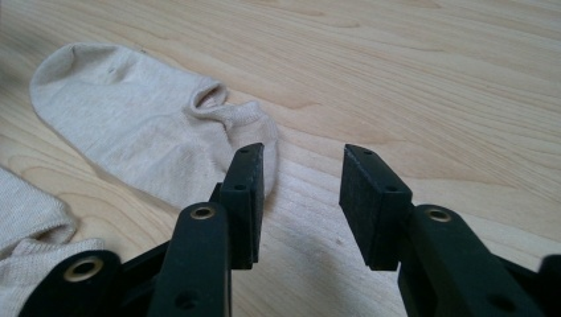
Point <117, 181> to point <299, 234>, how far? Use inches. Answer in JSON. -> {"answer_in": 3.9}
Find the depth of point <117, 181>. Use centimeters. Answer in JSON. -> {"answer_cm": 14.9}
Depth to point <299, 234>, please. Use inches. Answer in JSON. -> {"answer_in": 5.1}
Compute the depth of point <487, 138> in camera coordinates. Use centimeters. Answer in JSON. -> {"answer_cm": 15.9}
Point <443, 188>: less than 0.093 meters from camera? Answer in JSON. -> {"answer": false}
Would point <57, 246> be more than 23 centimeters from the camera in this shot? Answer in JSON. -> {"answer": false}
